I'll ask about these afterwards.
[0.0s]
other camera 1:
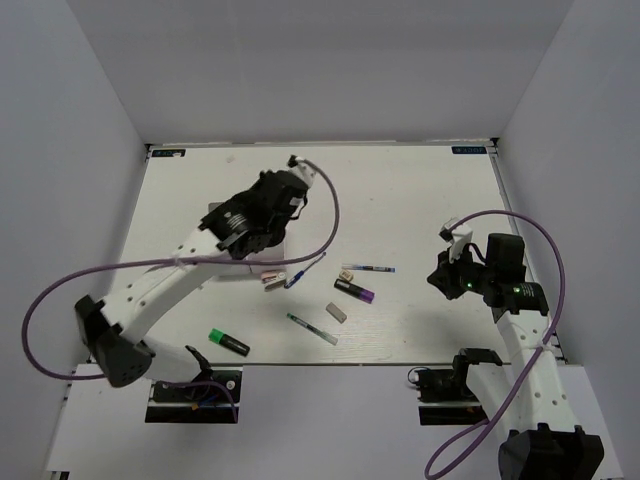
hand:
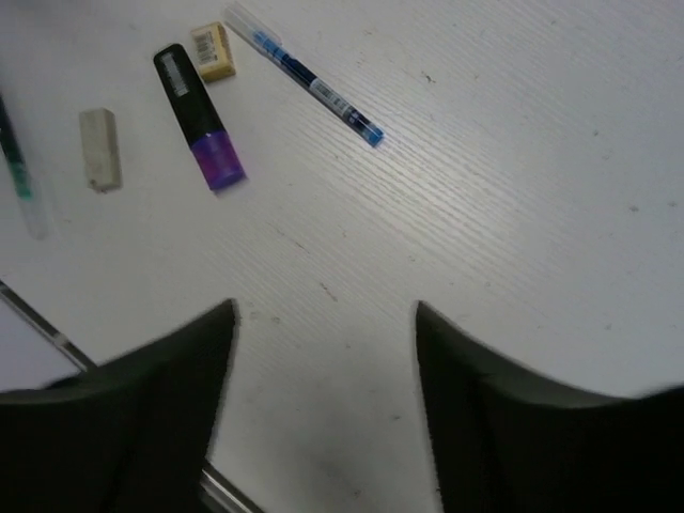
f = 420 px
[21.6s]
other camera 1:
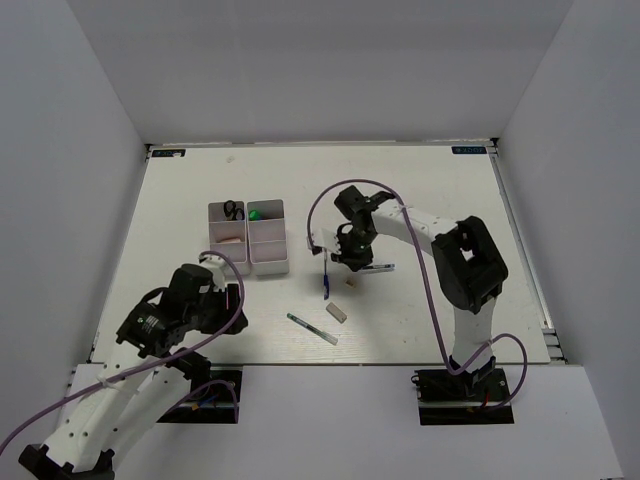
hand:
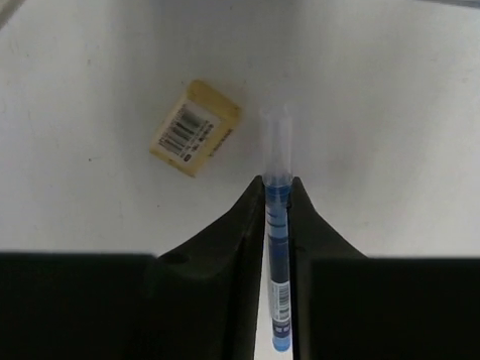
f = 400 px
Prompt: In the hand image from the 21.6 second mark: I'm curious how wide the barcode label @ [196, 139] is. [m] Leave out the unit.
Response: 0.014

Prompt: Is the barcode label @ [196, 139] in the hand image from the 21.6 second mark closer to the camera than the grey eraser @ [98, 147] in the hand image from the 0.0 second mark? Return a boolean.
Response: true

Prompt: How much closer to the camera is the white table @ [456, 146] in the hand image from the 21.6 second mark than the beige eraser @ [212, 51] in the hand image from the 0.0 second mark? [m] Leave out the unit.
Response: 0.121

